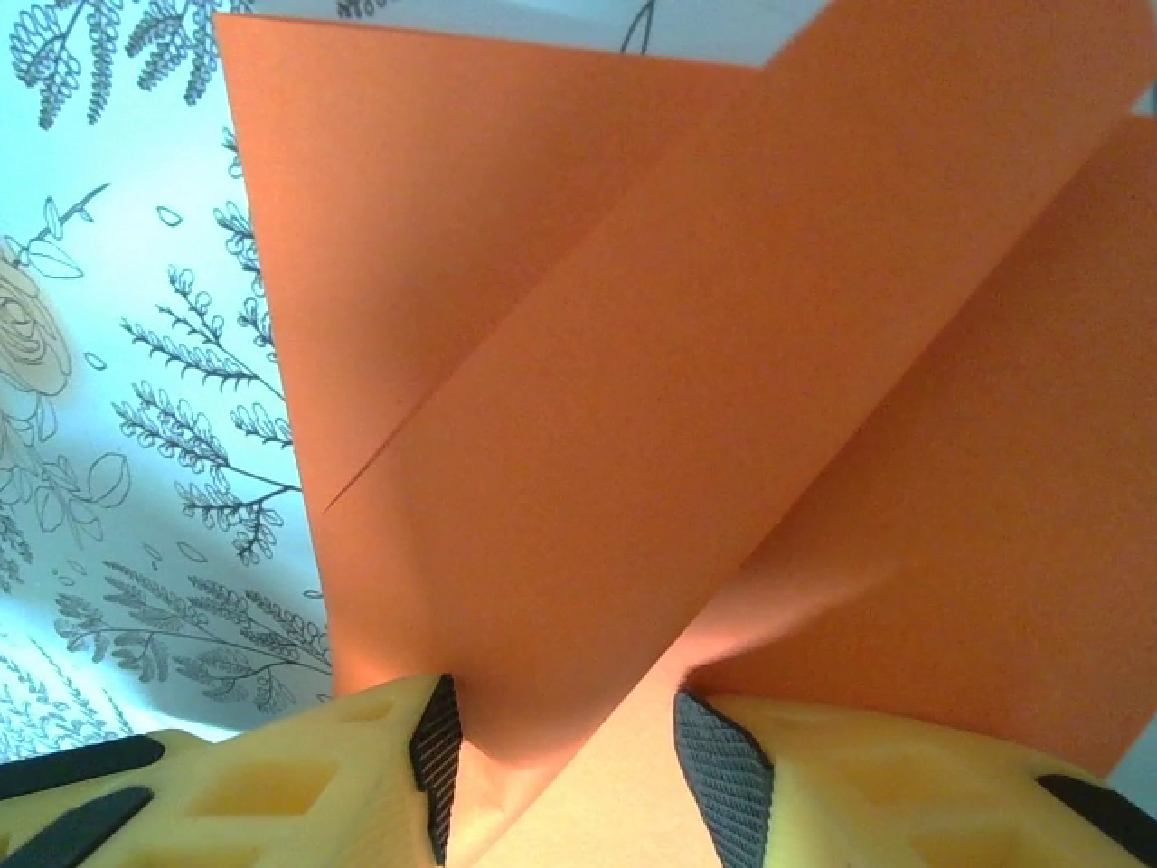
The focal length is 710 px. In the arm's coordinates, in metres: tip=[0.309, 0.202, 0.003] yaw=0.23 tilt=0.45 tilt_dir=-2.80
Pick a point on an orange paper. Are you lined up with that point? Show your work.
Orange paper: pixel (633, 362)
Going straight down, the gripper lands at: (592, 702)
Offset right in the picture ≈ 0.006 m
Offset up in the picture ≈ 0.050 m
Picture right, in the arm's axes = (cos(yaw), sin(yaw)) = (cos(0.23), sin(0.23)) = (0.974, 0.228)
Picture up, in the arm's axes = (-sin(yaw), cos(yaw)) = (-0.228, 0.974)
Move = offset right · picture right + offset up · picture up = 0.006 · (0.974, 0.228) + 0.050 · (-0.228, 0.974) = (-0.006, 0.050) m
Goal = tip + move = (0.309, 0.202) + (-0.006, 0.050) = (0.303, 0.252) m
Length of the move = √((-0.006)² + 0.050²) = 0.050 m
Lined up (within 0.02 m)? 0.050 ≥ 0.02, so no
